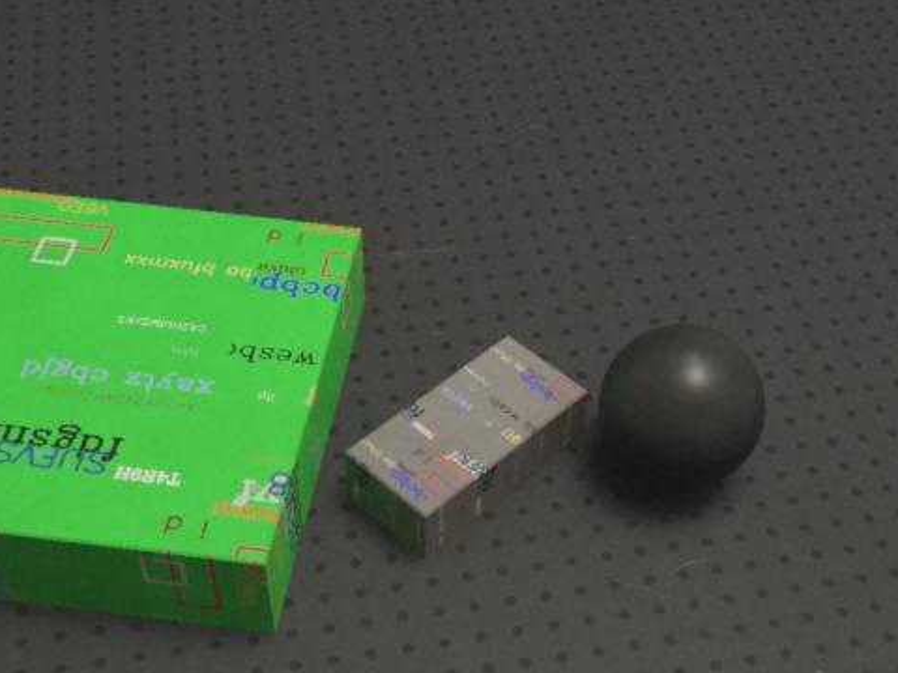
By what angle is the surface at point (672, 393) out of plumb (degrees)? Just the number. 54
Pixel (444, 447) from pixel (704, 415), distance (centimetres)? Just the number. 8.6
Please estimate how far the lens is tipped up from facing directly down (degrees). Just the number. 45
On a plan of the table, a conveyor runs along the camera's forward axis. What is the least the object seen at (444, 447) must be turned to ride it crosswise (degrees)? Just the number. 45
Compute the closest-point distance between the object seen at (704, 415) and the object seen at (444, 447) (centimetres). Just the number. 0.5
